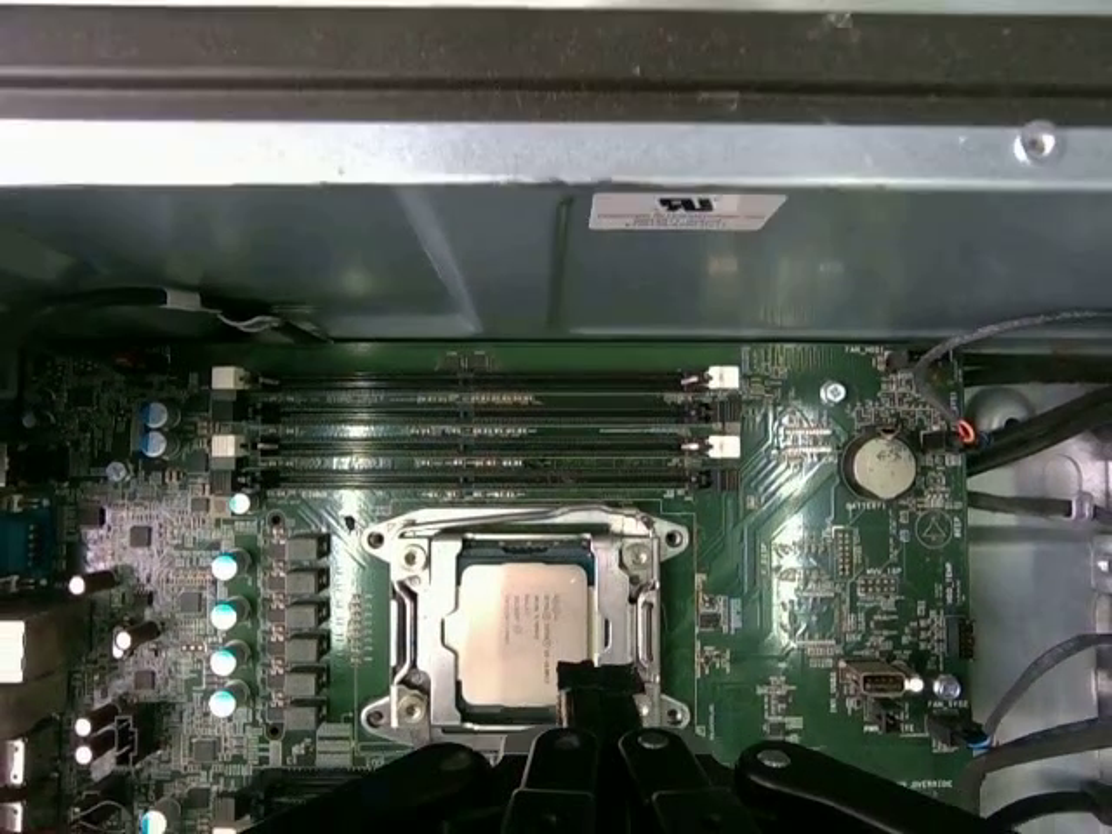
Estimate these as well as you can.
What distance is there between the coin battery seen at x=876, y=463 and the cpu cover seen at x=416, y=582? 5.9 inches.
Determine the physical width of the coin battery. 0.9 inches.
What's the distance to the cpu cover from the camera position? 8.4 inches.
